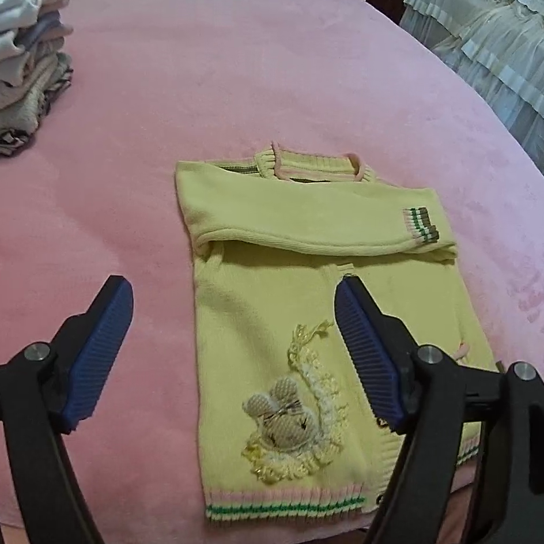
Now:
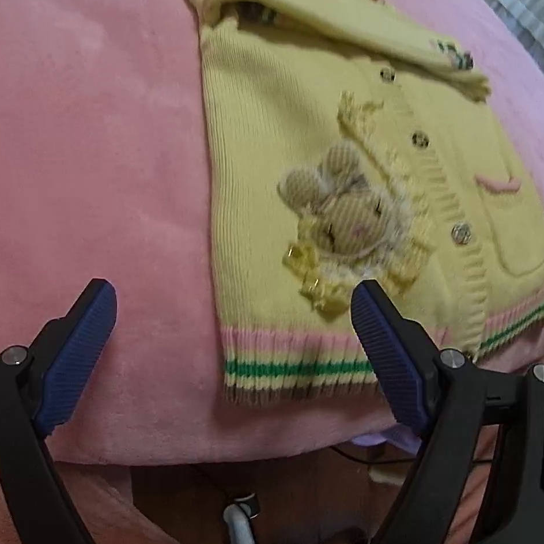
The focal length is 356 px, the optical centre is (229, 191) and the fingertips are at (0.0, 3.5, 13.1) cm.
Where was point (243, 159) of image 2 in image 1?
[219, 389]
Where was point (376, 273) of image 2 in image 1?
[306, 456]
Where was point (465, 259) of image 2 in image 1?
[383, 438]
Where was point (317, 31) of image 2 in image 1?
[289, 250]
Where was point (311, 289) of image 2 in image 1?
[257, 470]
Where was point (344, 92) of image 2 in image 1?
[299, 323]
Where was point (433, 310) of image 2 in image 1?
[348, 475]
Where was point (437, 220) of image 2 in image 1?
[356, 419]
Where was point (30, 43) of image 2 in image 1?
[65, 276]
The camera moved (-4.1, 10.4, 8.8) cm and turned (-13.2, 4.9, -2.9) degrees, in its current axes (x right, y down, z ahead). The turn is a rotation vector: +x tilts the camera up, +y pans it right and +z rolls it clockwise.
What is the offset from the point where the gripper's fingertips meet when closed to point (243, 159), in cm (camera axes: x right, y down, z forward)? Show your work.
Match in image 1: (219, 389)
Lens distortion: too large to triangulate
Estimated depth ≈ 17.4 cm
Right of the camera = (x - centre x) × depth / focal length = (243 - 229) × 17.4 / 356 = 0.7 cm
Down from the camera = (y - centre y) × depth / focal length = (159 - 191) × 17.4 / 356 = -1.6 cm
From the fingertips = (right, down, depth) - fingertips = (0.7, -1.6, 17.4) - (0.0, 3.5, 13.1) = (0.7, -5.1, 4.3) cm
Between the fingers? no
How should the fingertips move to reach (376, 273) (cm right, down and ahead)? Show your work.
Match in image 1: (306, 456)
Lens distortion: large, but it has little effect on this depth
With the camera's turn undone = (306, 456) rotated by (13.2, -4.9, 2.9) degrees = (257, 345)
Disparity in x = 257 - 376 = -119 px
Pixels from centre = 257 - 229 = 28 px
Depth = (focal length × move right - pixels from centre × move ahead) / disparity = (356 × (-4.1) - 28 × 8.8) / (-119) = (-1459.6 - 246.4) / (-119) = -1706 / (-119) = 14.3 cm
Right of the camera ≈ 6.4 cm
Down from the camera ≈ 3.6 cm
From the fingertips = (right, down, depth) - fingertips = (6.4, 3.6, 14.3) - (0.0, 3.5, 13.1) = (6.4, 0.1, 1.2) cm
Between the fingers? no
